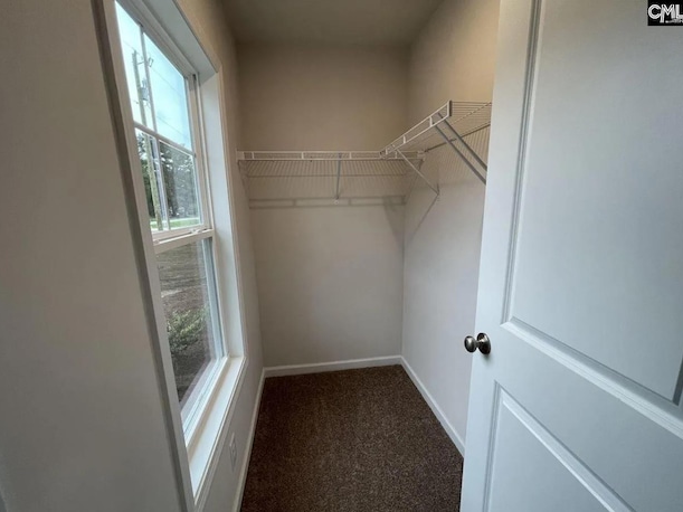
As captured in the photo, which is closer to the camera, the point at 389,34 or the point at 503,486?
the point at 503,486

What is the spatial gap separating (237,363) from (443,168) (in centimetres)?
161

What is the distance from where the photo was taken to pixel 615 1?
0.51 m

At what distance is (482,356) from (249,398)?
1.40 meters

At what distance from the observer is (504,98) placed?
0.79 meters

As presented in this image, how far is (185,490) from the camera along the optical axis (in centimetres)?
75

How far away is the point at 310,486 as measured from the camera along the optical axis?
1.42 metres

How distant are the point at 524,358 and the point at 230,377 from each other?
129 centimetres

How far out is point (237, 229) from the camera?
1583 millimetres

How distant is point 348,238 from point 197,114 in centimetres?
126

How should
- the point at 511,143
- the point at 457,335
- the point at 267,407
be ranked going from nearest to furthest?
the point at 511,143, the point at 457,335, the point at 267,407

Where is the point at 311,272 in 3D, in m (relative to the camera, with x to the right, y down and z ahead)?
(-0.24, 0.13, 2.22)

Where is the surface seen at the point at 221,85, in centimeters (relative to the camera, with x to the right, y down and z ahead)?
(-61, -86, 142)

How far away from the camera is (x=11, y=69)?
1.14 ft

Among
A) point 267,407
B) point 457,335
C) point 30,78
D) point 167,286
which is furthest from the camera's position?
point 267,407

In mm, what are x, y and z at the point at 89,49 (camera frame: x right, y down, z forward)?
(-444, -364, 492)

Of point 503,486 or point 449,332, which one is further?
point 449,332

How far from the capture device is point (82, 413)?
43cm

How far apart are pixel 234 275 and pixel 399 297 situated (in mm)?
1403

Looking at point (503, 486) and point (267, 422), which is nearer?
point (503, 486)

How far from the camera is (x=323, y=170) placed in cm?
208

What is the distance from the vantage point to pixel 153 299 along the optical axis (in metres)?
0.65

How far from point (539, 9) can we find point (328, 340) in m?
2.21
